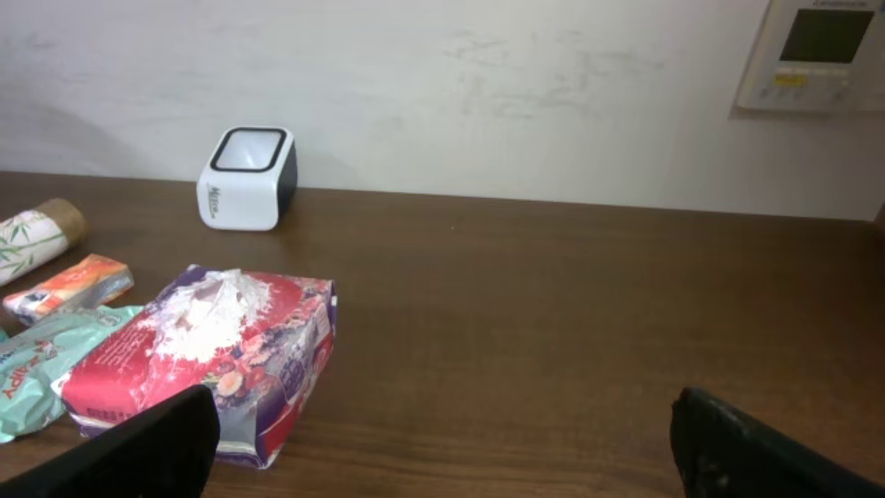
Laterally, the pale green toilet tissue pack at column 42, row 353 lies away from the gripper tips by 25.8cm left.
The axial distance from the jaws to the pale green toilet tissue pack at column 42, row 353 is 16.0cm.
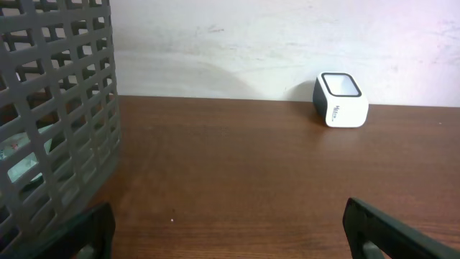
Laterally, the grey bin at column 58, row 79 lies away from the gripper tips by 15.5cm left.
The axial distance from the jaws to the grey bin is 13.6cm.
